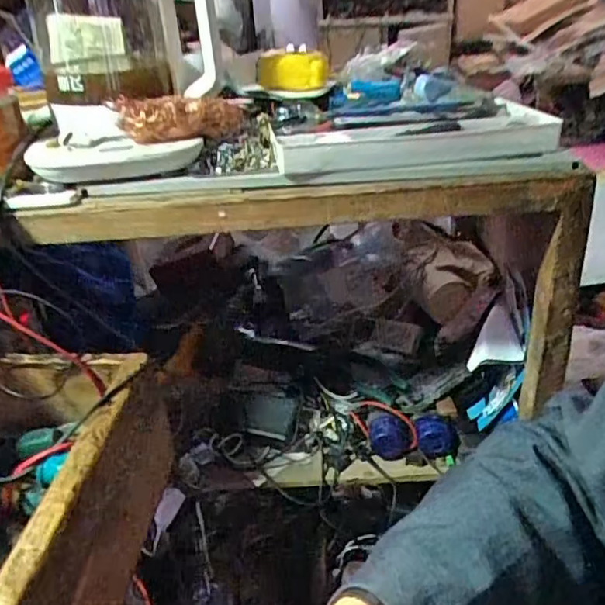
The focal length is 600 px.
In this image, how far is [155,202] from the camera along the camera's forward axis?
54.8 centimetres

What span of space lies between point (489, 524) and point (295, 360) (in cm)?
56.5

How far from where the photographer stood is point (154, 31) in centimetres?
59.8

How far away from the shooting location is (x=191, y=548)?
3.046 feet

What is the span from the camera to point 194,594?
3.071 feet

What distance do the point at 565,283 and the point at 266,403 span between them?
43.0cm

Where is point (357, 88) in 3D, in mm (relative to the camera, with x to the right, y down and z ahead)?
(64, -246, 684)

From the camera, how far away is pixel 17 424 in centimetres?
53.7

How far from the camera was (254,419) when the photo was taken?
82.3 cm

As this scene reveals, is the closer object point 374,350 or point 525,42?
point 374,350

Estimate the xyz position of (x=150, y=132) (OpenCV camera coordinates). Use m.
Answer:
(-0.143, -0.160, 0.561)

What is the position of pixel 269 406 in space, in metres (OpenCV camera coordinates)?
(-0.046, 0.145, 0.837)

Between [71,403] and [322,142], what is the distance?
327 mm

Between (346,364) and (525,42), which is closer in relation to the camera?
(346,364)

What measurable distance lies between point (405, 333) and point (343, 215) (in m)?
0.344

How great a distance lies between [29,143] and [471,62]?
2.112 m

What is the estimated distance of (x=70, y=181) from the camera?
55.3 cm

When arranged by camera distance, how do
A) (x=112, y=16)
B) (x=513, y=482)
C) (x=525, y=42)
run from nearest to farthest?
(x=513, y=482) → (x=112, y=16) → (x=525, y=42)

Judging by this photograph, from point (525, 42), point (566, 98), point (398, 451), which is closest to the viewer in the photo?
point (398, 451)

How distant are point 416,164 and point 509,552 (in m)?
0.357

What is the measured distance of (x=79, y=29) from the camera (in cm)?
65.4

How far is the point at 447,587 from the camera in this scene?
0.943 feet

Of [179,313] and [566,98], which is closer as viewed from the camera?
[179,313]
